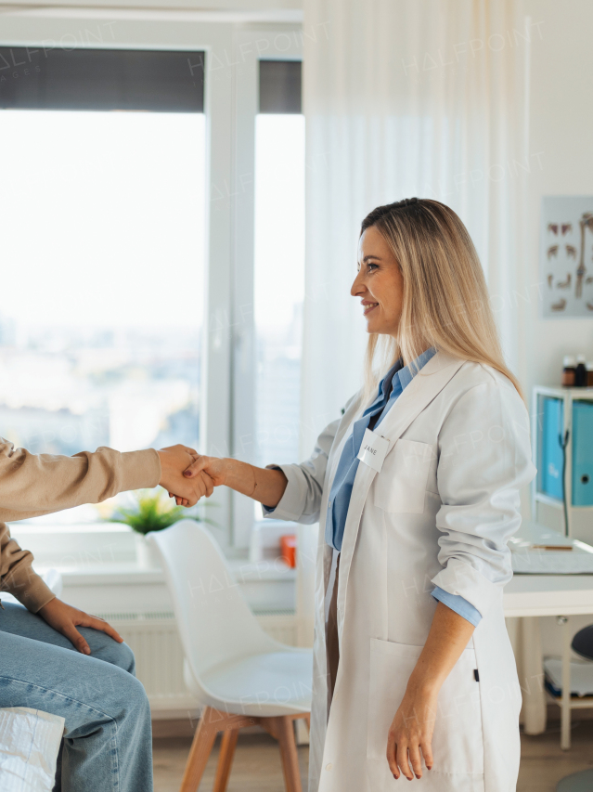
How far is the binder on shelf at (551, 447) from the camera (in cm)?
275.2
